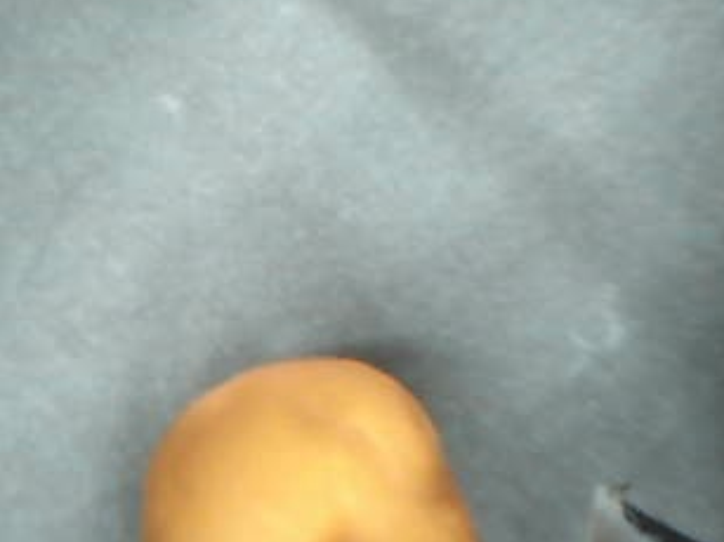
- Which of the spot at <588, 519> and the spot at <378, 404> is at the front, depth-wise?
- The spot at <378, 404>, it seems.
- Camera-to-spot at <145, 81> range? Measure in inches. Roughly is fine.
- I'd say 9 inches.
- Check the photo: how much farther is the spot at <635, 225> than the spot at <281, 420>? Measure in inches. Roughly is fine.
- Close to 3 inches.
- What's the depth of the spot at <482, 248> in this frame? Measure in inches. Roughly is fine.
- The spot at <482, 248> sits about 9 inches away.
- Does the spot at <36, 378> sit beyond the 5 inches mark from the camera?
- yes
